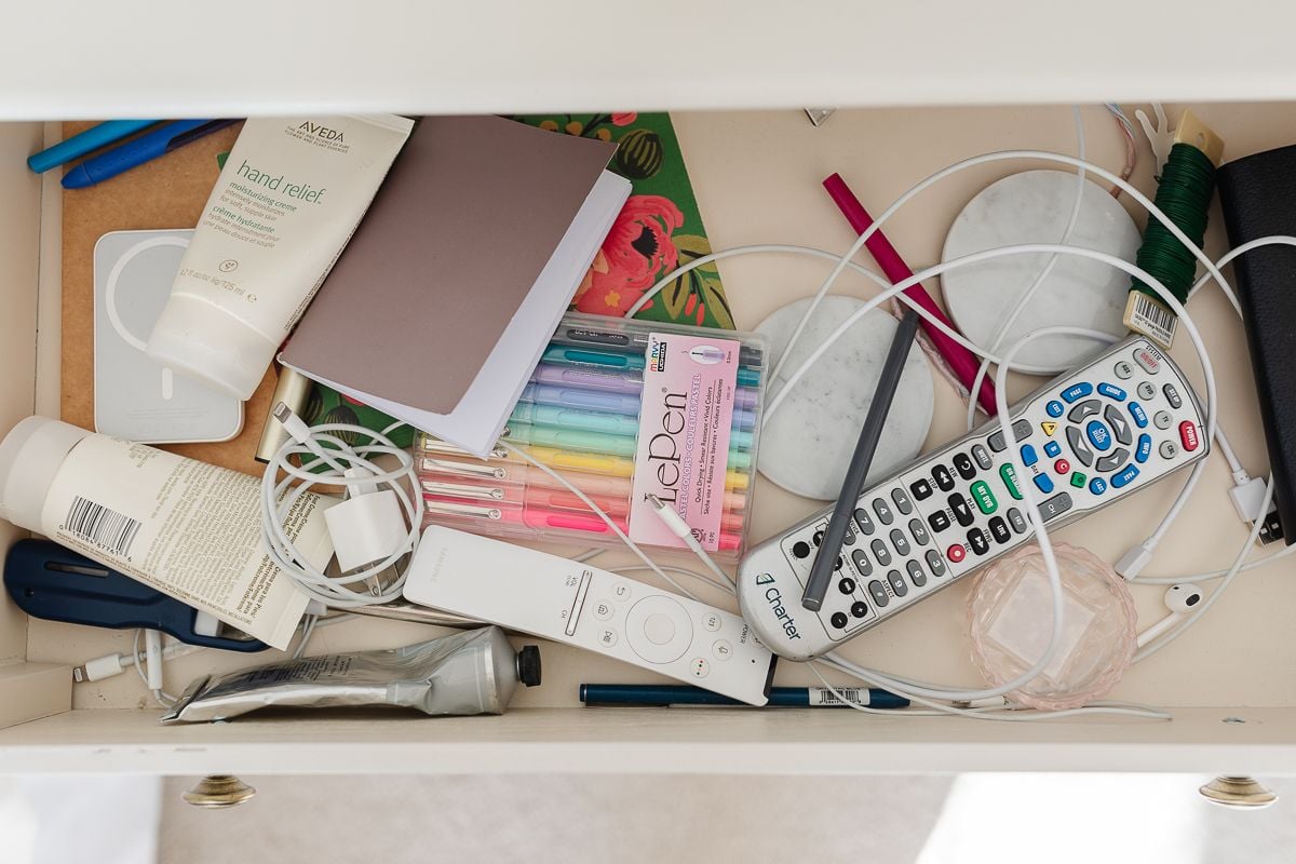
viewer distance to pixel (676, 255) ... 0.618 meters.
depth at the pastel marker set ... 0.598 meters.
the pink notebook distance from viewpoint ... 0.580 meters.
more remote of pixel (635, 457) and pixel (1280, 7) ... Pixel (635, 457).
the pink pen at (532, 476) depth ... 0.598 meters.
range to pixel (191, 644) ... 0.597 meters.
